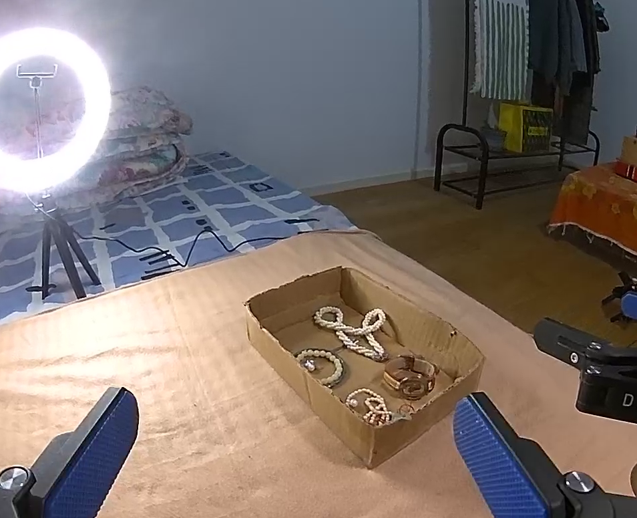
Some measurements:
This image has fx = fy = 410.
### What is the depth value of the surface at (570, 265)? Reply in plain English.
About 1.42 metres.

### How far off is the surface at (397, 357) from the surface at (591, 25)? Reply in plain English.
Close to 2.60 metres.

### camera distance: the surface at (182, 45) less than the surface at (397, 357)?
No

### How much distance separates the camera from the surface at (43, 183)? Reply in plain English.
0.55 metres or so.

